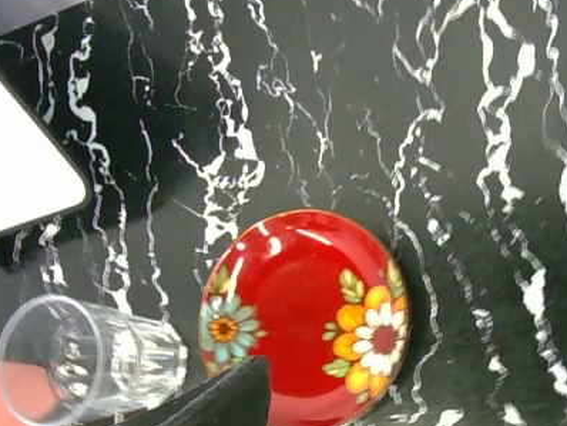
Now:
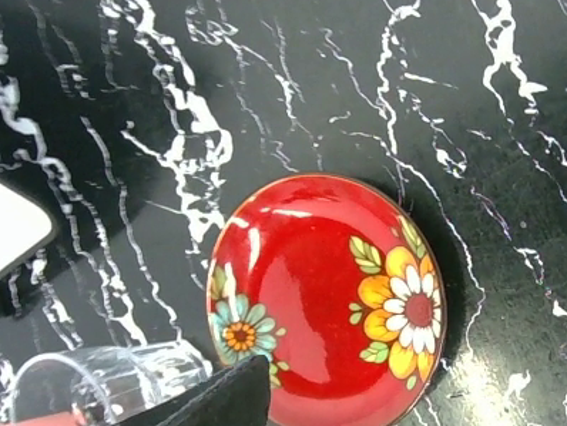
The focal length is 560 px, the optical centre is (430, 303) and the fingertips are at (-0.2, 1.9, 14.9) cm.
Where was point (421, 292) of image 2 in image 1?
[389, 326]
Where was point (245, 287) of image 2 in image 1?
[242, 289]
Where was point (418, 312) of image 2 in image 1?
[382, 341]
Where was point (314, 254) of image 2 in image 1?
[308, 276]
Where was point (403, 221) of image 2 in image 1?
[390, 266]
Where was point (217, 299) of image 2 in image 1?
[213, 293]
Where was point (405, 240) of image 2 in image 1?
[387, 281]
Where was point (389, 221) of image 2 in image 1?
[379, 263]
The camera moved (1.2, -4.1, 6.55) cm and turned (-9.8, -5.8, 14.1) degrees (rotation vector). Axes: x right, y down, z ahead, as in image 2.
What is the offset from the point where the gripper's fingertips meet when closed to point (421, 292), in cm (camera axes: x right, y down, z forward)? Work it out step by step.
Match in image 1: (389, 326)
Lens distortion: small
Corrected for the turn = (389, 326) rotated by (9.8, 5.8, -14.1) degrees = (440, 233)
Parallax in y = 233 - 292 = -59 px
Pixels from centre = 233 - 303 = -70 px
Depth = (focal length * move down - pixels from centre * move ahead) / parallax = (560 * (-4.1) - (-70) * 6.55) / (-59) = (-2296 - (-458.5)) / (-59) = -1837.5 / (-59) = 31.1 cm
Right of the camera = (x - centre x) * depth / focal length = (421 - 430) * 31.1 / 560 = -0.5 cm
Down from the camera = (y - centre y) * depth / focal length = (292 - 303) * 31.1 / 560 = -0.6 cm
Offset = (right, down, depth) - fingertips = (-0.5, -0.6, 31.1) - (-0.2, 1.9, 14.9) = (-0.3, -2.5, 16.2) cm
Between the fingers? no
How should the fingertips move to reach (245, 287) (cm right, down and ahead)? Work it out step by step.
Match in image 1: (242, 289)
Lens distortion: small
Corrected for the turn = (242, 289) rotated by (9.8, 5.8, -14.1) degrees = (291, 234)
Parallax in y = 234 - 287 = -53 px
Pixels from centre = 234 - 303 = -69 px
Depth = (focal length * move down - pixels from centre * move ahead) / parallax = (560 * (-4.1) - (-69) * 6.55) / (-53) = (-2296 - (-451.95)) / (-53) = -1844.05 / (-53) = 34.8 cm
Right of the camera = (x - centre x) * depth / focal length = (245 - 430) * 34.8 / 560 = -11.5 cm
Down from the camera = (y - centre y) * depth / focal length = (287 - 303) * 34.8 / 560 = -1.0 cm
Offset = (right, down, depth) - fingertips = (-11.5, -1.0, 34.8) - (-0.2, 1.9, 14.9) = (-11.3, -2.9, 19.9) cm
Between the fingers? no
